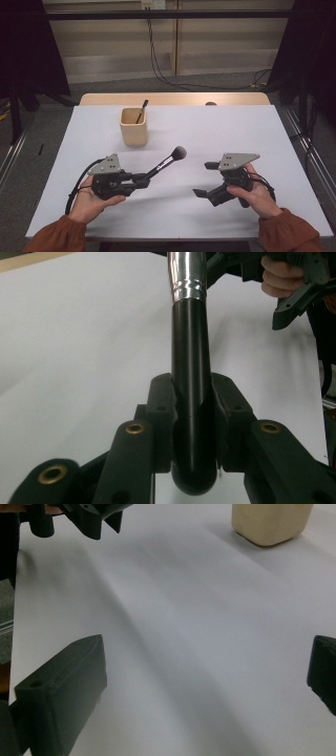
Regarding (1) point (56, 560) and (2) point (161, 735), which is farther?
(1) point (56, 560)

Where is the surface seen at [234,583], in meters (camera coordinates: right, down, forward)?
(0.076, -0.053, 0.252)

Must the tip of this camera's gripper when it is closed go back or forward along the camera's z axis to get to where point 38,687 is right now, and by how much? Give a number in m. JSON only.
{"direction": "back", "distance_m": 0.052}

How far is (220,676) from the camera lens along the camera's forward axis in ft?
0.59

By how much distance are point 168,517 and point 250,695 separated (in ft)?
1.08

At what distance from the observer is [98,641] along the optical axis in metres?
0.09

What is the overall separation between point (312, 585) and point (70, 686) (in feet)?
0.84

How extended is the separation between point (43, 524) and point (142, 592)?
13.8 centimetres

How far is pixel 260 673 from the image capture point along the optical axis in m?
0.17

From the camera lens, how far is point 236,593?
0.24 metres

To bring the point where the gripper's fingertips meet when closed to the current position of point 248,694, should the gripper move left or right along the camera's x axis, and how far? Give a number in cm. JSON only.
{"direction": "right", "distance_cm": 4.2}

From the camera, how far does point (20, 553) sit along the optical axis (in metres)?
0.36

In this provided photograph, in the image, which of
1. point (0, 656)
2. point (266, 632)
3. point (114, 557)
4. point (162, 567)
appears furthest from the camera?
point (0, 656)

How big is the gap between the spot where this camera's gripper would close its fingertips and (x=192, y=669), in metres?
0.08

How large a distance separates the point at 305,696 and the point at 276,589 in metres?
0.12

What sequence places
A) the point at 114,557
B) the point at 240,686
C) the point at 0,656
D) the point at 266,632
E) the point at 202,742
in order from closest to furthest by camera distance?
the point at 202,742, the point at 240,686, the point at 266,632, the point at 114,557, the point at 0,656

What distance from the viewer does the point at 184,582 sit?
26.3 cm

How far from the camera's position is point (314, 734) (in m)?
0.14

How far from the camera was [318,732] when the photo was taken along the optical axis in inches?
5.57

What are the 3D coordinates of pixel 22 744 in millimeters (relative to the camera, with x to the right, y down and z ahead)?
(-35, 28, 58)

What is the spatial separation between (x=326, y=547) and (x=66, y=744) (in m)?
0.34

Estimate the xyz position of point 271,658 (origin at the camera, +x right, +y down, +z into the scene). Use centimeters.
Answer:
(8.6, 2.4, 18.2)

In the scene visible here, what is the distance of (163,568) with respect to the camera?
28.6cm

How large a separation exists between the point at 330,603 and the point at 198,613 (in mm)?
133

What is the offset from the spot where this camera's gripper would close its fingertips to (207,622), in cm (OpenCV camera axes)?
(2.0, -1.4, 10.7)

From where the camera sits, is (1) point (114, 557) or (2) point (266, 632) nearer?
(2) point (266, 632)

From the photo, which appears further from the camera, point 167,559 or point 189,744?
point 167,559
